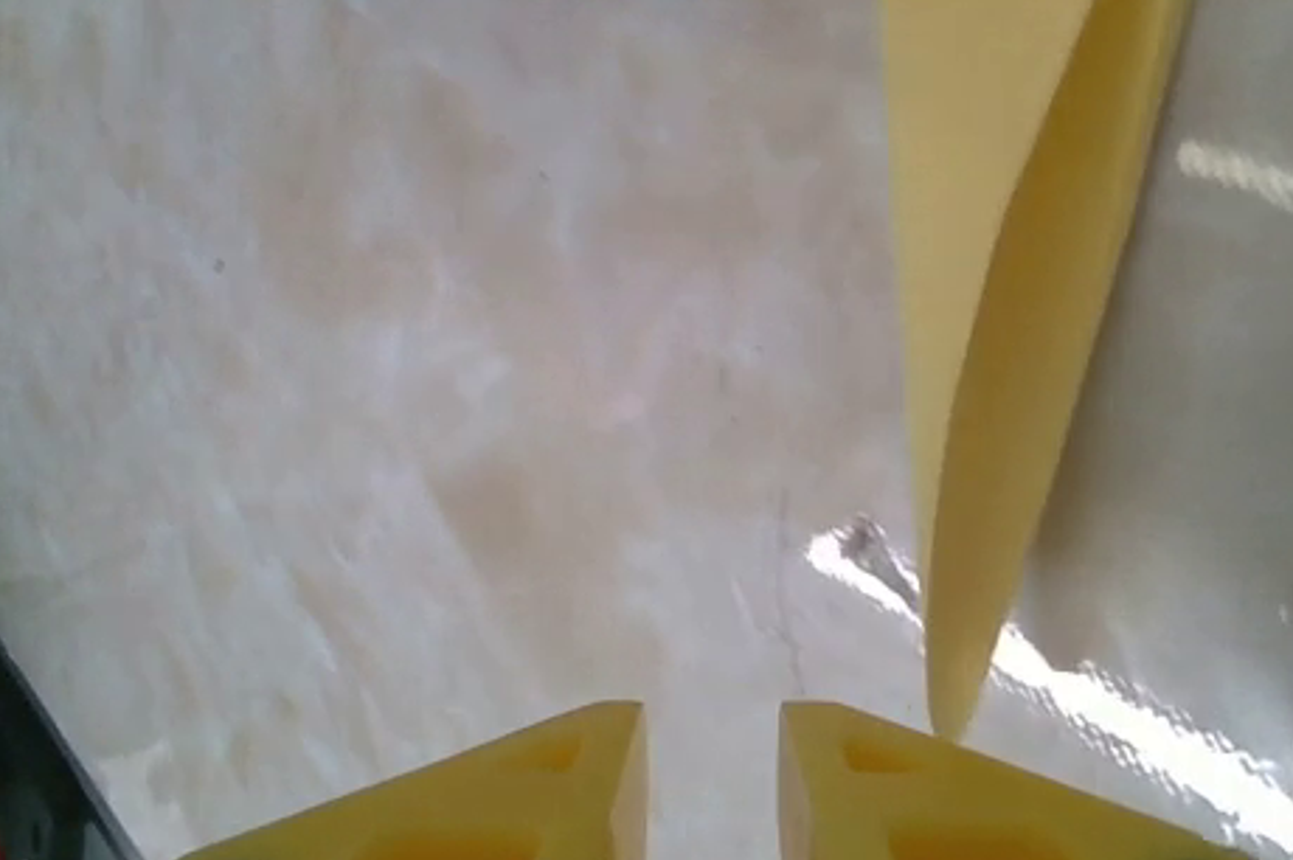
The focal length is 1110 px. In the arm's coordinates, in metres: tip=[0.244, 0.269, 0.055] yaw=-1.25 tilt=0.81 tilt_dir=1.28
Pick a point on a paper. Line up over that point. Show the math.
Paper: at (1047, 127)
Spot straight below the gripper: (961, 637)
Offset right in the picture ≈ 0.010 m
Offset up in the picture ≈ 0.057 m
Picture right, in the arm's axes = (cos(yaw), sin(yaw)) = (cos(-1.25), sin(-1.25)) = (0.315, -0.949)
Picture up, in the arm's axes = (-sin(yaw), cos(yaw)) = (0.949, 0.315)
Move = offset right × picture right + offset up × picture up = 0.010 × (0.315, -0.949) + 0.057 × (0.949, 0.315) = (0.057, 0.008) m
Target = tip + move = (0.244, 0.269) + (0.057, 0.008) = (0.301, 0.277) m
Distance to move = √(0.057² + 0.008²) = 0.058 m
Lined up already (within 0.02 m)? 0.058 ≥ 0.02, so no
